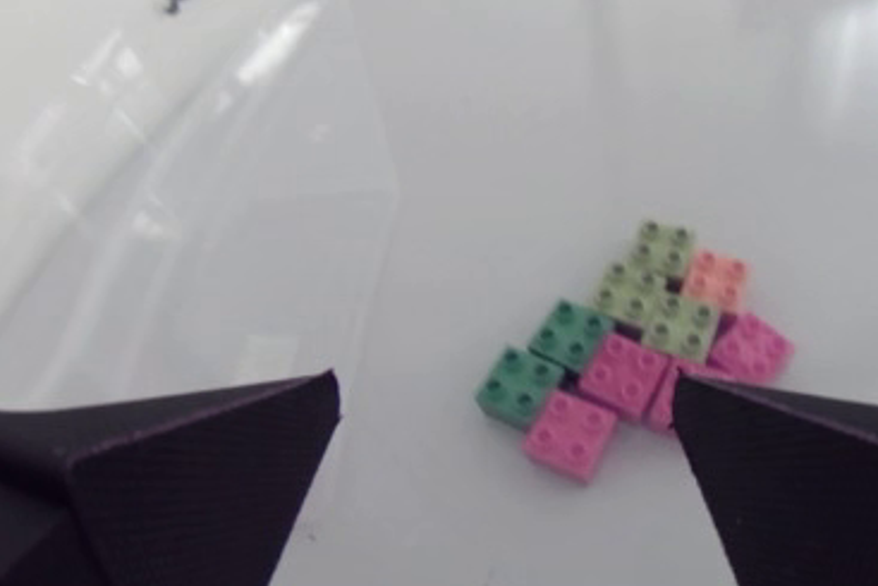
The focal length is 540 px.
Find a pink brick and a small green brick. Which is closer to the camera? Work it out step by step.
Pink brick: pixel (565, 441), depth ≈ 22.1 cm
Small green brick: pixel (570, 333), depth ≈ 25.5 cm
Compare the depths: 22.1 < 25.5
Closer to the camera: pink brick
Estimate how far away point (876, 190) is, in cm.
28.9
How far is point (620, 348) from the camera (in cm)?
24.3
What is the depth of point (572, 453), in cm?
21.6
